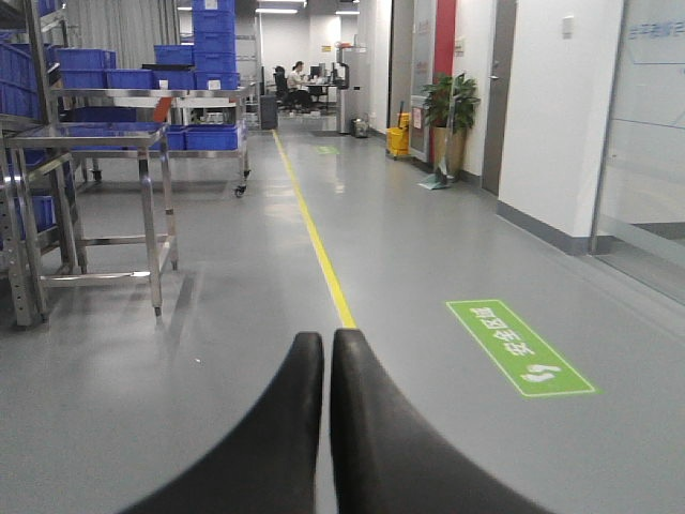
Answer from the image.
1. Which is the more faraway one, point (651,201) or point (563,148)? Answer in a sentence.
Between point (651,201) and point (563,148), the one lying at greater depth is point (563,148).
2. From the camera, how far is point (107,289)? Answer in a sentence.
From the lens, point (107,289) is about 2.57 meters away.
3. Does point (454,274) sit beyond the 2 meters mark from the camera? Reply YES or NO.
YES
